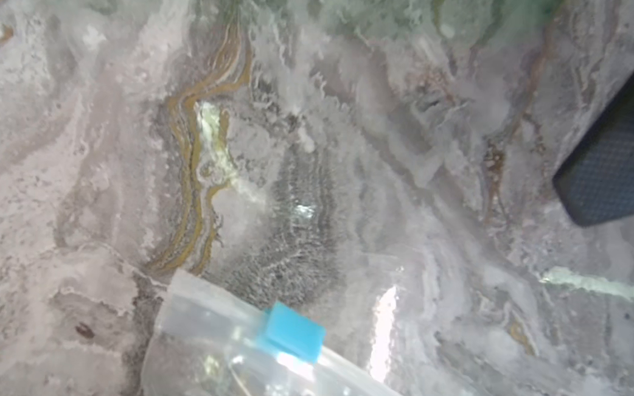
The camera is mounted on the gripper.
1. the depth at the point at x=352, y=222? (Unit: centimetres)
13.4 cm
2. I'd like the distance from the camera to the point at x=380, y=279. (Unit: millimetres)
135 mm
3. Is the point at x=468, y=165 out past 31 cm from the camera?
Nope
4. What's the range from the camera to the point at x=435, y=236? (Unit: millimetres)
144 mm
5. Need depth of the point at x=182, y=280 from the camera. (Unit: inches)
4.4 in
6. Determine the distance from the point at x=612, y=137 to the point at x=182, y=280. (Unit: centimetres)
10.5 cm
